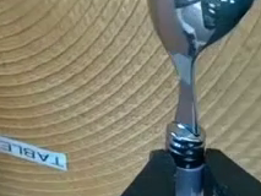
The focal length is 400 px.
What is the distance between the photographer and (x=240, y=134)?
148 mm

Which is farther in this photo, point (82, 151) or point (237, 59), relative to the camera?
point (82, 151)

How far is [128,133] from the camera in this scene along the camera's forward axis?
17.0 cm

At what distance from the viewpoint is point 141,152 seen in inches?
6.71

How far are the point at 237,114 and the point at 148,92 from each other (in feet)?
0.117

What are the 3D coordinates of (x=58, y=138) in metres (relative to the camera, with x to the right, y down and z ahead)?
(-0.034, 0.019, 0.189)

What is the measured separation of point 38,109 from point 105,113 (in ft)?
0.118

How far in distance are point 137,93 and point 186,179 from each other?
0.230 feet

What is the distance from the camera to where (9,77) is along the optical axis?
188 millimetres

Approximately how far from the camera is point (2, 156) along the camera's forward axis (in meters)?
0.210

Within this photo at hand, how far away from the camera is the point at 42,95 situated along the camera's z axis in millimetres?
184

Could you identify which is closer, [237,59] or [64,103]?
[237,59]

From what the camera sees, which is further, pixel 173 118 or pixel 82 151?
pixel 82 151

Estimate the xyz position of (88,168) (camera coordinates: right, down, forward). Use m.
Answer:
(-0.019, 0.033, 0.188)

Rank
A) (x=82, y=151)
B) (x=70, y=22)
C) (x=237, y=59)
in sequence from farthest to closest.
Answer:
(x=82, y=151), (x=70, y=22), (x=237, y=59)

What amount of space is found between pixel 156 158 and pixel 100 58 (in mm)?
74

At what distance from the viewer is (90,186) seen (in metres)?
0.192

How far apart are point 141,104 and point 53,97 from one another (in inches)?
1.70

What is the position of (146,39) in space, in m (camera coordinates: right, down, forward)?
(0.006, -0.022, 0.150)

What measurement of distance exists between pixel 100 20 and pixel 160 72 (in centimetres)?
3.1

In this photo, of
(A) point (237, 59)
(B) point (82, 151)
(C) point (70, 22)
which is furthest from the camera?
(B) point (82, 151)

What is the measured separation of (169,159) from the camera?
0.315 feet

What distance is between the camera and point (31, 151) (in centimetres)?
19.9
